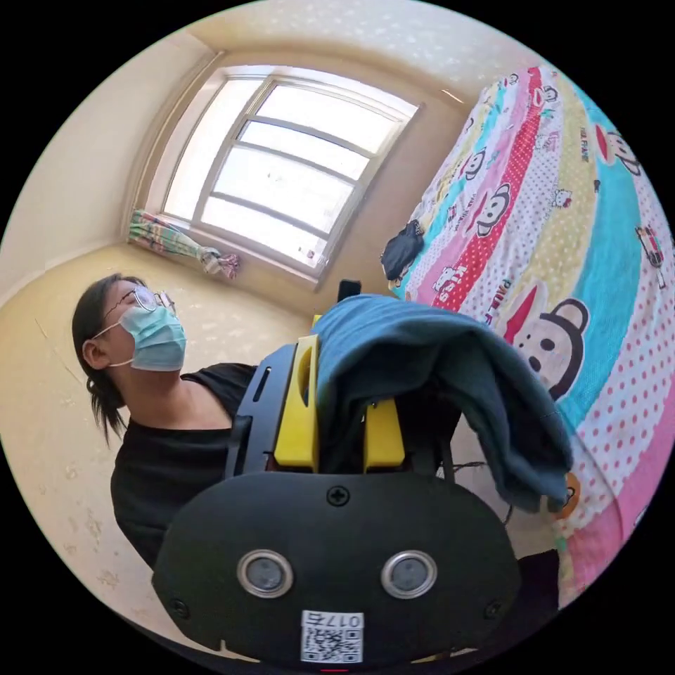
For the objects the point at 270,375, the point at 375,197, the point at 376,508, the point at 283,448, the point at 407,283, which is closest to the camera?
the point at 376,508

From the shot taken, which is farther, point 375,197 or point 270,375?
point 375,197

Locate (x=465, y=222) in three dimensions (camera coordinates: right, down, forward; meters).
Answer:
(0.399, -0.374, 0.456)

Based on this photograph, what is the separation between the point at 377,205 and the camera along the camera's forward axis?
122.7 centimetres

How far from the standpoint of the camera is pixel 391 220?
127.4 centimetres

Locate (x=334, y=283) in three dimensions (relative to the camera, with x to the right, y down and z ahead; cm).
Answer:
(-1.3, -49.9, 155.4)

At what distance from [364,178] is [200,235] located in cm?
151.3

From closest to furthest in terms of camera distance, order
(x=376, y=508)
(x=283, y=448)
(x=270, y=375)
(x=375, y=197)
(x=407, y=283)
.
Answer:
(x=376, y=508)
(x=283, y=448)
(x=270, y=375)
(x=407, y=283)
(x=375, y=197)

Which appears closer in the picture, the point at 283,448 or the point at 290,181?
the point at 283,448

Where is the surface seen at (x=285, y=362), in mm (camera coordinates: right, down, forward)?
(-25, 9, 96)

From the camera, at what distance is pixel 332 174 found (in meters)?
1.24

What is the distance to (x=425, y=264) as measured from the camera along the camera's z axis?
60.3 centimetres

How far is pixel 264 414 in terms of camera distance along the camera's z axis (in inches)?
2.83

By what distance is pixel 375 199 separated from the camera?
47.45 inches

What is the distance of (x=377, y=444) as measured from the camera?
0.207 feet

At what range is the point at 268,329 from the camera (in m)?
1.33

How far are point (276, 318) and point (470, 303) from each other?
4.417ft

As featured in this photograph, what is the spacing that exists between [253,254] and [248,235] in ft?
0.84

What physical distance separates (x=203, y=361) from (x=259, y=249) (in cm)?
115.3

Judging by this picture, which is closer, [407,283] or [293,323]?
[407,283]

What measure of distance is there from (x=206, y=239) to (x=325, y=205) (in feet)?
3.65

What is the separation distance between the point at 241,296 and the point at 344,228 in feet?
3.22

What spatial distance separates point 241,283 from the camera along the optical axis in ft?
5.10
